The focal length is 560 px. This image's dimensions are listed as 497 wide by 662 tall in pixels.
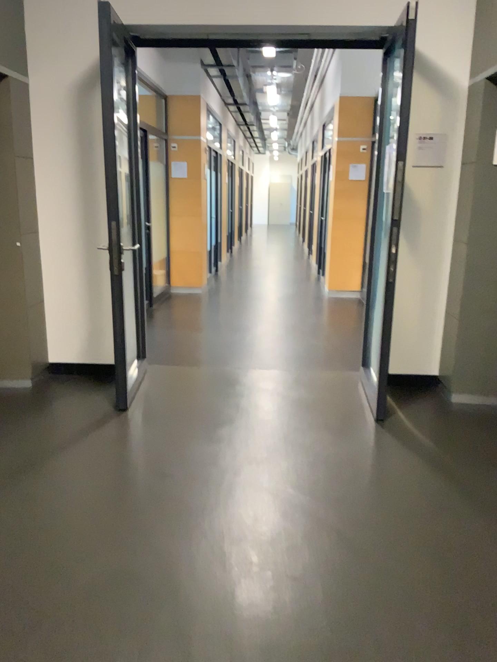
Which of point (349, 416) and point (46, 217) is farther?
point (46, 217)

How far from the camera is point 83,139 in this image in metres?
3.88

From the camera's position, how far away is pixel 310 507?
2.55 metres

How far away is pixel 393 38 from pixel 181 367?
2.75 metres

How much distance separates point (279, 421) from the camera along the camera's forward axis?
3490 mm

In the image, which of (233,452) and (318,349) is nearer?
(233,452)

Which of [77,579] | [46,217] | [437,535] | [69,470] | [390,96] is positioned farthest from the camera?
[46,217]

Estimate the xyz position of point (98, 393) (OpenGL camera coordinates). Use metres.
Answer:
(-1.07, -0.45, -3.92)

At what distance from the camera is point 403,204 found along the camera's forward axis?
391cm

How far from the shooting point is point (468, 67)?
11.3ft

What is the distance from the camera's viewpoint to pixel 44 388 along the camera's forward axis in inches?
158

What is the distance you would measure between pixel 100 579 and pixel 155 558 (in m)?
0.22

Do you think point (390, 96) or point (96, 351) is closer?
point (390, 96)

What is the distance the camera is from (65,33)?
3.71 m

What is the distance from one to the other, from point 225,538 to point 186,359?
2443mm

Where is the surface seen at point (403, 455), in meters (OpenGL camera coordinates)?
(0.85, -0.70, -3.07)

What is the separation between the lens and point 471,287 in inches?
143

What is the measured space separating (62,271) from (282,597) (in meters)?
2.95

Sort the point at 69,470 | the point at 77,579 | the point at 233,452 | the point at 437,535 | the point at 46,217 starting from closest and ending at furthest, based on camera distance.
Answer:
1. the point at 77,579
2. the point at 437,535
3. the point at 69,470
4. the point at 233,452
5. the point at 46,217

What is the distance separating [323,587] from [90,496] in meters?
1.17

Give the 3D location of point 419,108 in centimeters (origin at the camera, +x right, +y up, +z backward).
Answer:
(113, 147, -371)

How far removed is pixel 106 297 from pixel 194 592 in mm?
2575

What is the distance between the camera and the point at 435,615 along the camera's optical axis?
1909 millimetres
